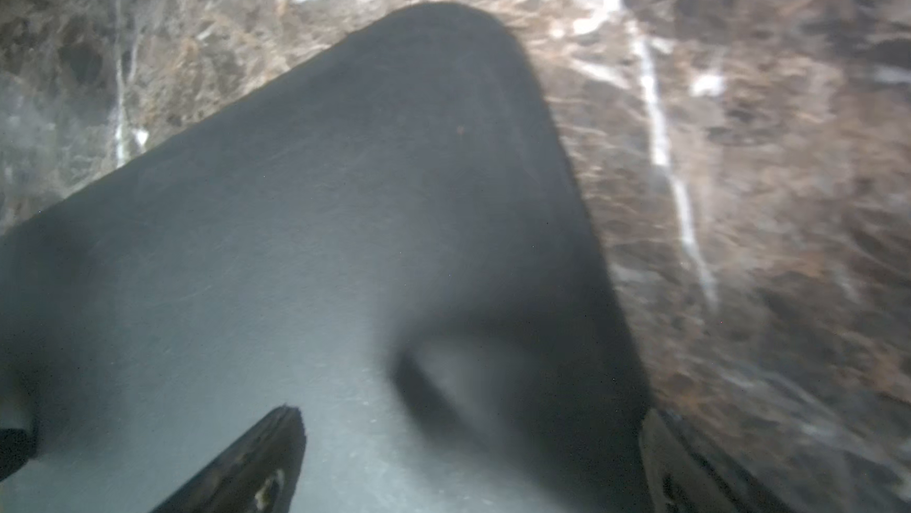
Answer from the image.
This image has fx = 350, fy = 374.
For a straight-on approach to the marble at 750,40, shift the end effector 8.0 cm right and 8.6 cm up.
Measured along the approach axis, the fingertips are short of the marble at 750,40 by 4.9 cm.
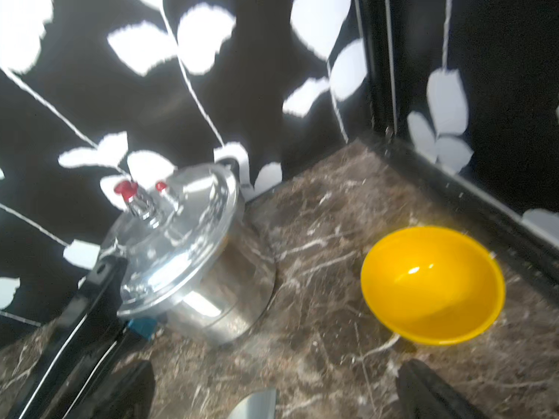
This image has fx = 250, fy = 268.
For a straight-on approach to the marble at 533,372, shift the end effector 21.5 cm right and 10.3 cm down.
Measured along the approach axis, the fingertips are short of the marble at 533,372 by 7.3 cm.
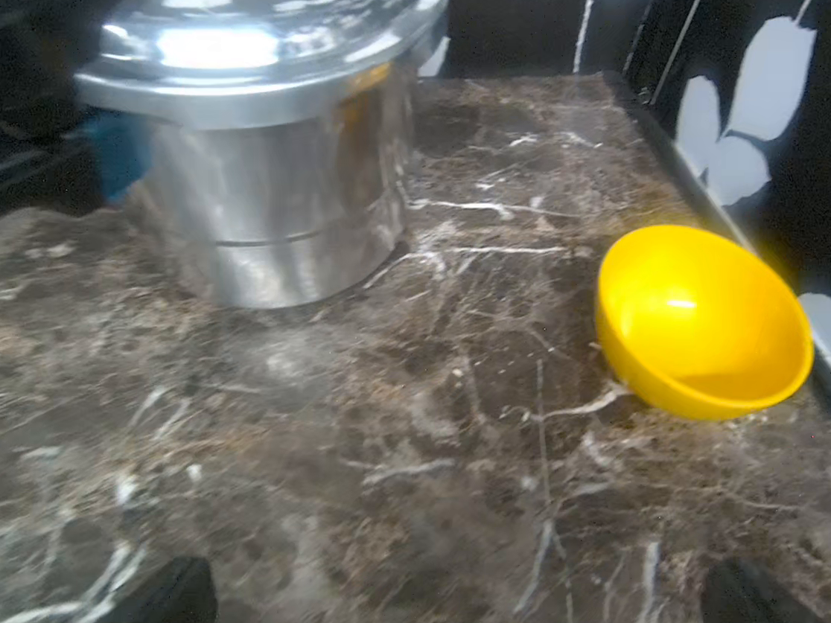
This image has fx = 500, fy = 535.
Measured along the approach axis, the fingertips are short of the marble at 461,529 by 10.9 cm.
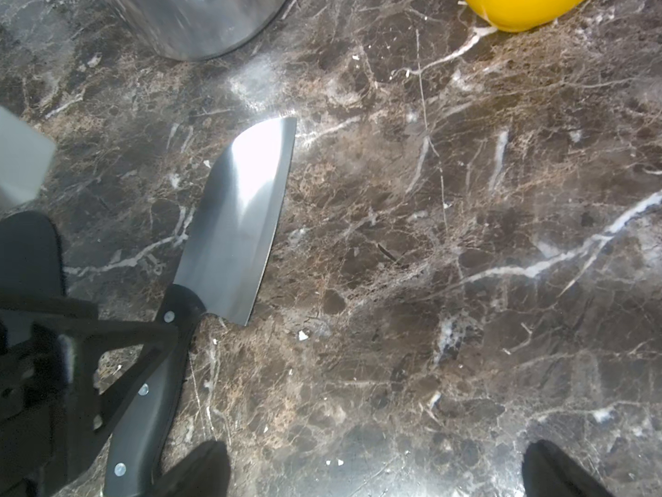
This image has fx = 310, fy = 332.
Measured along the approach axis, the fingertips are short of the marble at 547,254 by 12.2 cm.
